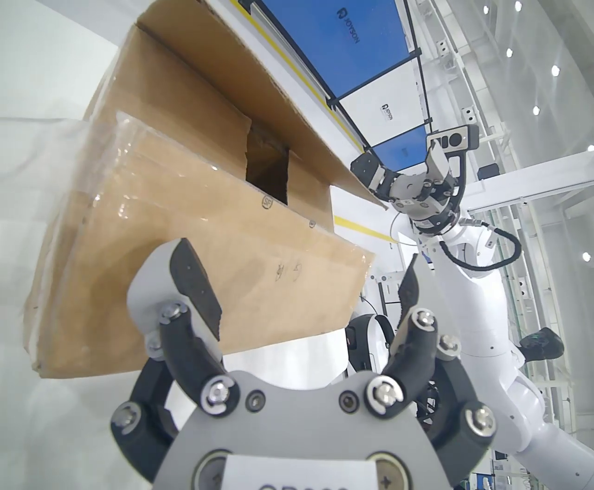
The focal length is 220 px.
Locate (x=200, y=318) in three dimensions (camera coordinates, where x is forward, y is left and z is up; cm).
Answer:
(8.6, 4.0, -2.9)

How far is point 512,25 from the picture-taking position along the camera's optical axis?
3.958 m

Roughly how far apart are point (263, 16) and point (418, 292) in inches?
106.90

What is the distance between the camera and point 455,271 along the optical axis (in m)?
0.345

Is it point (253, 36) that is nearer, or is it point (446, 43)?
point (253, 36)

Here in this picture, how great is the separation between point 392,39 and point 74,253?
9.967 feet

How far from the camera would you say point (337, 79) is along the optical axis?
2.567m

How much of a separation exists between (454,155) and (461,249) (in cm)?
14.6

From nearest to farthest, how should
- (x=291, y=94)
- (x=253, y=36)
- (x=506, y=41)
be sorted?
(x=253, y=36), (x=291, y=94), (x=506, y=41)

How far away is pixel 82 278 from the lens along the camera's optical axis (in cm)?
8.6

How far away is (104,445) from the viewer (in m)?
0.197

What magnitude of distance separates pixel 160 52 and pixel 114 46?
24.1 centimetres

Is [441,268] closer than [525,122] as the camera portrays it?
Yes

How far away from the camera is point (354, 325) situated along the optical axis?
1.835m

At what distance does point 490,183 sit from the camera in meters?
4.737

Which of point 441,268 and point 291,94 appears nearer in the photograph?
point 441,268

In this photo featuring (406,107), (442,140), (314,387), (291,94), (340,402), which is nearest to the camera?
(340,402)

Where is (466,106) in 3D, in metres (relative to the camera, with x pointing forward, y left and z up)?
(5.114, -3.953, 3.386)

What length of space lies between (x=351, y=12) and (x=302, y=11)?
44.0cm

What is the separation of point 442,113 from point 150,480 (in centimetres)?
712.6

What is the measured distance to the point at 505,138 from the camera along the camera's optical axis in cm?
490.4

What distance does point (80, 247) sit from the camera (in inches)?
3.27

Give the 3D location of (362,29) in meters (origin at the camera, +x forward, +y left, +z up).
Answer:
(1.977, -0.553, 2.047)
